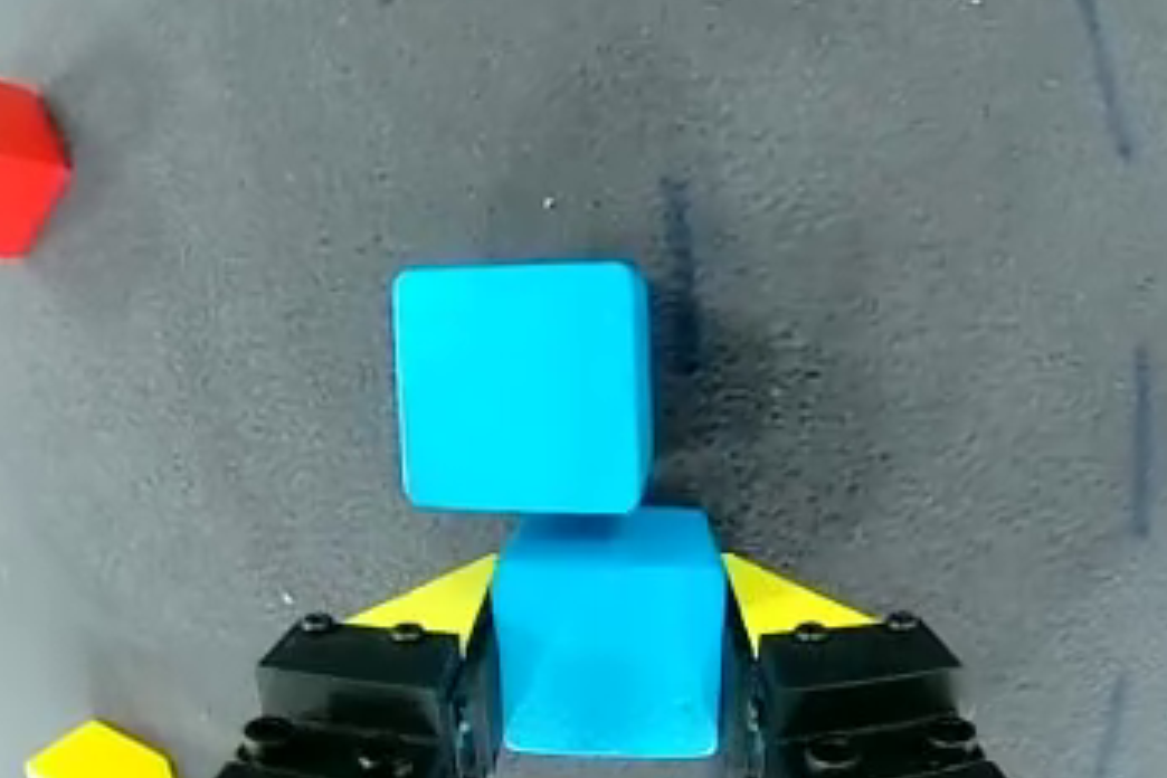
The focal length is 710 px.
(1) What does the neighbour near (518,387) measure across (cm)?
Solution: My estimate is 3.1 cm.
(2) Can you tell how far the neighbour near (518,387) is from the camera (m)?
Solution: I'd say 0.083 m.
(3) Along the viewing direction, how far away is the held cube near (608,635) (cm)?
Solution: About 8.4 cm from the camera.
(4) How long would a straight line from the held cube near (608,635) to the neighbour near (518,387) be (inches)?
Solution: I'd say 1.3 in.
